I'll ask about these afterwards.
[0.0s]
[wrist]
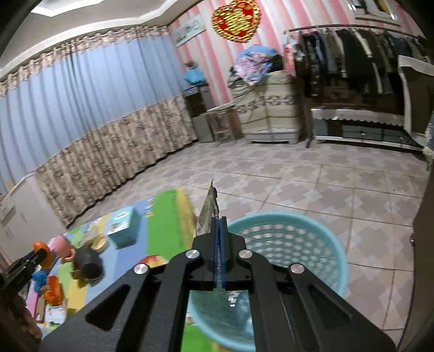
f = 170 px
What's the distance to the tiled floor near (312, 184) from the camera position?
About 1.11 m
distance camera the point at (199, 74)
About 2.49 m
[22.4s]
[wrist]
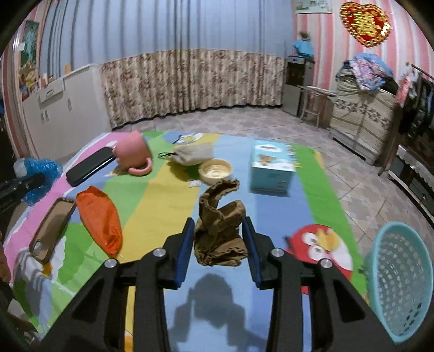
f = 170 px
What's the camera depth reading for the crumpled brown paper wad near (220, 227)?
About 0.11 m
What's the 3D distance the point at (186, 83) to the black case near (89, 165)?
About 2.13 m
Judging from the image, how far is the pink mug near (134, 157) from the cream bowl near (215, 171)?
About 0.17 m
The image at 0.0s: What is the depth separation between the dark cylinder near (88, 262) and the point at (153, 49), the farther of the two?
About 1.95 m
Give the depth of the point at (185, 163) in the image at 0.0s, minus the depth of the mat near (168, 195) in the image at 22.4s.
2.00 m
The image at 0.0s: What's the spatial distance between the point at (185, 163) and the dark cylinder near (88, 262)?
About 2.07 m
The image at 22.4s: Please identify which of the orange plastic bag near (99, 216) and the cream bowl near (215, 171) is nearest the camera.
The orange plastic bag
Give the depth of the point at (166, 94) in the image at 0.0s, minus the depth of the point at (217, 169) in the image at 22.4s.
2.28 m
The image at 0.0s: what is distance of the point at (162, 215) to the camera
About 0.44 m
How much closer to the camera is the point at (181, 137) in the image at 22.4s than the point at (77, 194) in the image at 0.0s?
1.31 m
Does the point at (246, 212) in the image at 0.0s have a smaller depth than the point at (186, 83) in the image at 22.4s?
Yes
